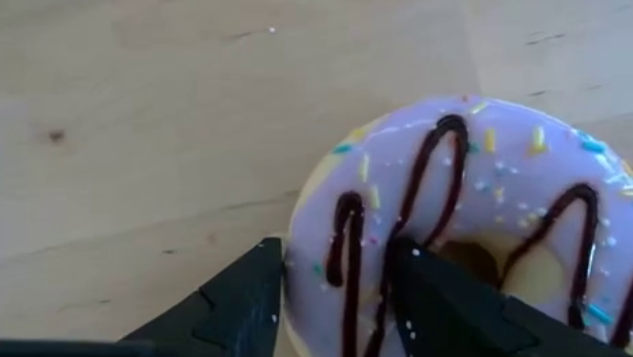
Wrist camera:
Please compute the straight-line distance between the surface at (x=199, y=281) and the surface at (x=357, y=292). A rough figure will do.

5 cm

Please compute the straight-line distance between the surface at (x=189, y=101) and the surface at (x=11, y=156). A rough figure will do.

5 cm

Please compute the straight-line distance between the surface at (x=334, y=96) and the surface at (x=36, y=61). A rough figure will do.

9 cm

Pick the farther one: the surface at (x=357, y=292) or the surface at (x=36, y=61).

The surface at (x=36, y=61)

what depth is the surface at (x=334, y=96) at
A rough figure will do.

12 cm

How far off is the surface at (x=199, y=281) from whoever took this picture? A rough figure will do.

12 cm

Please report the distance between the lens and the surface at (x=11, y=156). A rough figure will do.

12 cm

